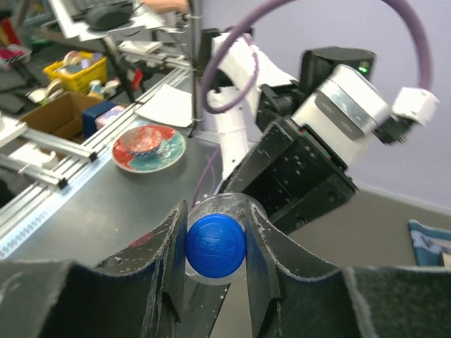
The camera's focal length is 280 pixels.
fingers to the cap @ column 215, row 244 how far
Options: 42 millimeters | 28 millimeters
Answer:
28 millimeters
